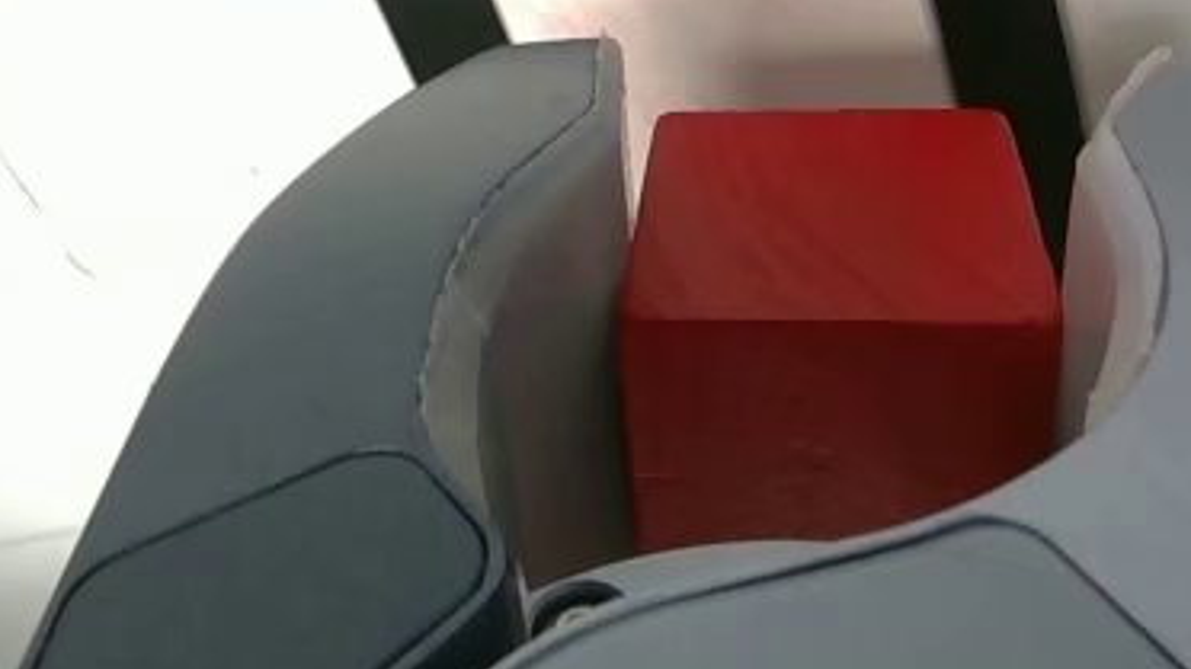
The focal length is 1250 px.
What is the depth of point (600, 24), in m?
0.19
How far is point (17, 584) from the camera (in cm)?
27.6
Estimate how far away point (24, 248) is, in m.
0.23
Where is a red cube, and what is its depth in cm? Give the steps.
Pixel: (808, 424)
Opposite edges: (622, 331), (1057, 326)
Apparent size = sqrt((1057 - 622)^2 + (331 - 326)^2) = 435 px
Physical size ≈ 3.8 cm
Depth = focal length * physical size / apparent size = 1250 * 3.8 / 435 = 10.9 cm
